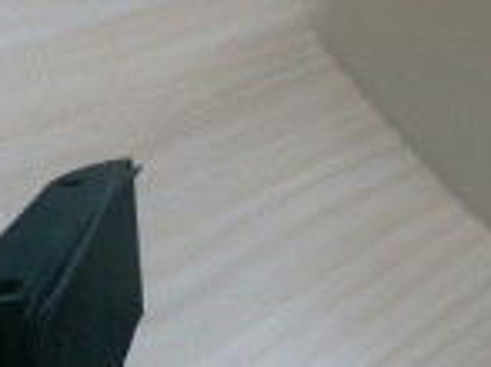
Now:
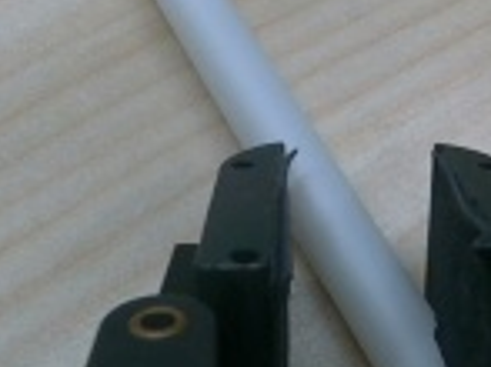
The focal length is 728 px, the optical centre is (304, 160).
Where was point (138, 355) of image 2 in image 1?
on the gripper
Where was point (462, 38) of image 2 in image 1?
out of view
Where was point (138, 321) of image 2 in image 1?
on the gripper
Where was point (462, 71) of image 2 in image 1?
out of view
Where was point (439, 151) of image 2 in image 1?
on the gripper
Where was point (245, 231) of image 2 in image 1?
on the gripper
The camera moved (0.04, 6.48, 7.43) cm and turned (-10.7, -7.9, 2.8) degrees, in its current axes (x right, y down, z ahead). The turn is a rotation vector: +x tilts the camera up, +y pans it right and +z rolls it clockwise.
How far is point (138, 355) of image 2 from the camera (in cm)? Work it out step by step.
In image 1: it moves with the camera, so can't triangulate
Depth by eye ≈ 6.3 cm
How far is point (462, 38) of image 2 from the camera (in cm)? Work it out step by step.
In image 1: out of view, so can't triangulate
Depth by eye ≈ 13.5 cm
